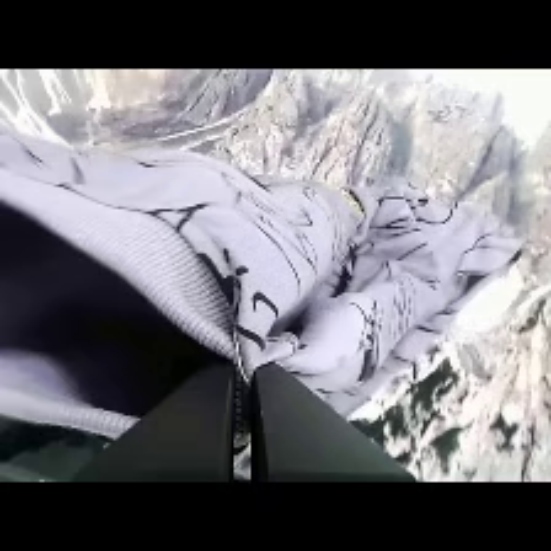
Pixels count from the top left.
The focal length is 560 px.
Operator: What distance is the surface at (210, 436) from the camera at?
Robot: 0.112 meters
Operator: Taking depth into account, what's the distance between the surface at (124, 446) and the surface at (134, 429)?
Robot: 0.007 meters
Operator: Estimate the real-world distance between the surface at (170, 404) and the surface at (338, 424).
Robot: 0.037 meters
